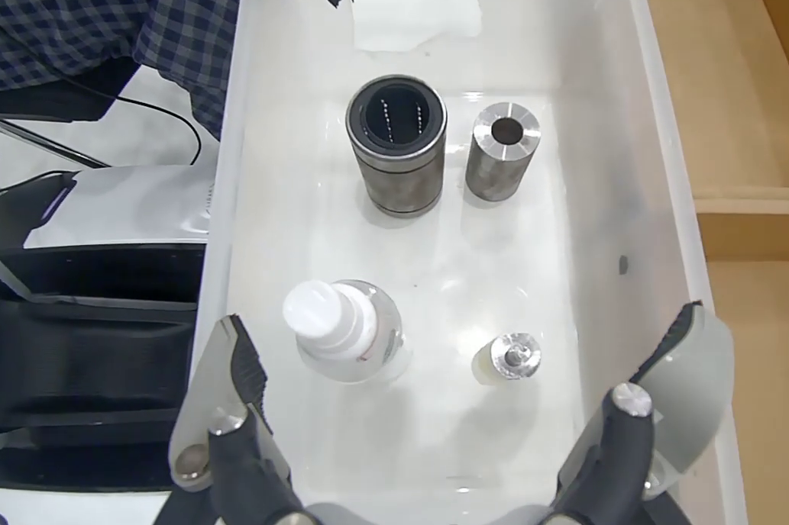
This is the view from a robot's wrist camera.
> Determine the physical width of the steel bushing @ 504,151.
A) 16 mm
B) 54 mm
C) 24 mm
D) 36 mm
D
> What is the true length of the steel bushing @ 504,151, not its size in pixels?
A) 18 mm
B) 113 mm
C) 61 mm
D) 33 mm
C
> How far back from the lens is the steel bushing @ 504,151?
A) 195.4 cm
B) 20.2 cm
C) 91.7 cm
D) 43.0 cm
B
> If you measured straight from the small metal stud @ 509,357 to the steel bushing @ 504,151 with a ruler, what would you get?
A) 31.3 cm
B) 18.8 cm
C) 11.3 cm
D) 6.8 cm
C
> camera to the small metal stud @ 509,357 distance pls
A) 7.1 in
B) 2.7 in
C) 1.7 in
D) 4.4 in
A
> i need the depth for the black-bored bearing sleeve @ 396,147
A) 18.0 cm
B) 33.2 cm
A
